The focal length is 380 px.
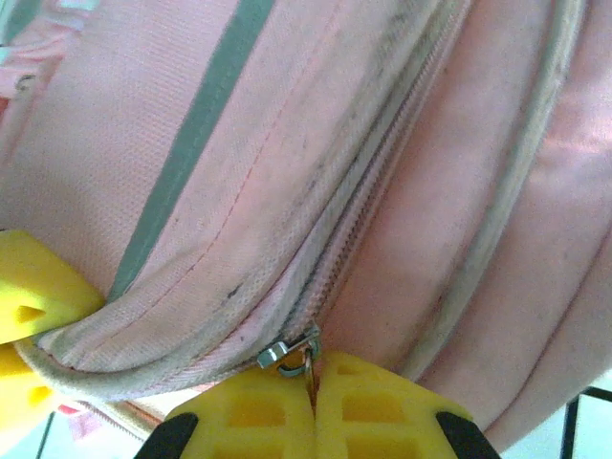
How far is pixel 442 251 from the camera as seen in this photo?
0.348 feet

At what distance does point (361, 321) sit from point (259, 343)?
33 millimetres

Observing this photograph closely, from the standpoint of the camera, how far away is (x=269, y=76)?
0.114 metres

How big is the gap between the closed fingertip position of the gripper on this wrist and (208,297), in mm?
32

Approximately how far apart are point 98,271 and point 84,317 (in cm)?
2.1

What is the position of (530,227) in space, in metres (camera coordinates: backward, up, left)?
(-0.107, 0.002, -0.064)

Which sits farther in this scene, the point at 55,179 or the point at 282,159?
the point at 55,179

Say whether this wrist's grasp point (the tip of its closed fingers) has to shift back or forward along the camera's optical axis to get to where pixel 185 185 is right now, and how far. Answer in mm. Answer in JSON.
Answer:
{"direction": "forward", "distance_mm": 24}

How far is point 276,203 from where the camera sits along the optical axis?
0.327 ft

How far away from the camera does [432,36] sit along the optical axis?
99 millimetres

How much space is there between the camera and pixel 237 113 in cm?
11.6

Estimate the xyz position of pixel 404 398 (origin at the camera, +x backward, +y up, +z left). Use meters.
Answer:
(-0.067, -0.030, -0.018)

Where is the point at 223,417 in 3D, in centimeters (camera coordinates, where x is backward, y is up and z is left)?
(-6.3, -3.1, 1.4)

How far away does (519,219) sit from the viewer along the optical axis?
0.108m

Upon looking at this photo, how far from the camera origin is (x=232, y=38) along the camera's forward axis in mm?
123

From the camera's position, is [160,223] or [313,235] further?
[160,223]

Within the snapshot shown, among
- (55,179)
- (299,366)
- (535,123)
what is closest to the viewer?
(299,366)

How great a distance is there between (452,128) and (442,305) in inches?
1.98

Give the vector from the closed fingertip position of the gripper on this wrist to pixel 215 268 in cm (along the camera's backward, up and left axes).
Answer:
(-0.7, 2.5, 2.6)

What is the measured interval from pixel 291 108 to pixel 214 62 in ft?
0.123

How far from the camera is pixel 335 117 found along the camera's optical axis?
99mm

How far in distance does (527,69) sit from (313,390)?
10.2 centimetres

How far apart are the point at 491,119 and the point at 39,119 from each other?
6.29 inches

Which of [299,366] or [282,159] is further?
[282,159]

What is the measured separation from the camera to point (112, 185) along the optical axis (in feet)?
0.412

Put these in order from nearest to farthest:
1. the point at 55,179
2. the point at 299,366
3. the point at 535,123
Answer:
the point at 299,366 < the point at 535,123 < the point at 55,179

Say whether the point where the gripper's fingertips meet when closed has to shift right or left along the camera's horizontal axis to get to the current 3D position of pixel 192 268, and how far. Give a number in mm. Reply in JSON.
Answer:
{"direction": "left", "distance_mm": 33}
